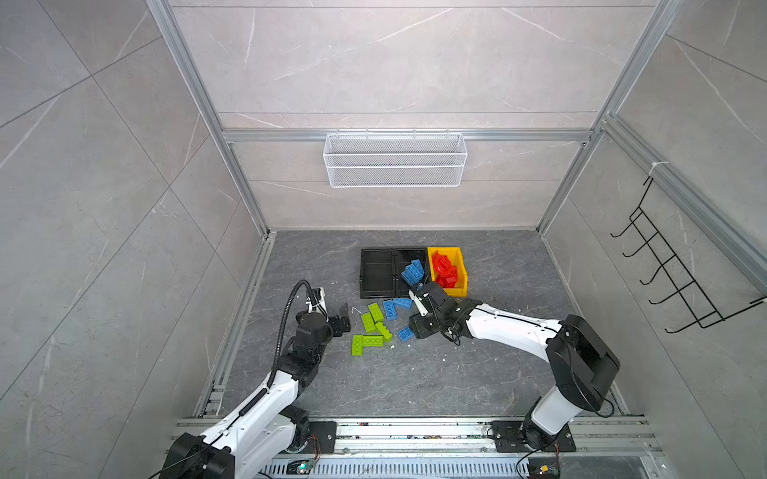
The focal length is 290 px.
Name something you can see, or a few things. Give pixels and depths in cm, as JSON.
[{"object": "blue lego brick", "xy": [416, 264], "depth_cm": 108.5}, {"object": "green lego brick", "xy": [370, 326], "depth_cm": 93.5}, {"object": "green lego brick lower horizontal", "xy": [367, 341], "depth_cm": 91.4}, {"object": "green lego brick", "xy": [357, 341], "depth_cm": 92.0}, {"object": "green lego brick", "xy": [376, 313], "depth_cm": 95.9}, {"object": "black wire hook rack", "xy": [648, 235], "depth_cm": 76.7}]
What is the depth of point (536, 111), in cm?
89.6
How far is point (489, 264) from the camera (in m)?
1.126
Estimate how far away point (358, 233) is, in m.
1.228
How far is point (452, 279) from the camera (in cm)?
99.7
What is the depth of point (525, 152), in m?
1.002
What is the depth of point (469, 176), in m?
1.066
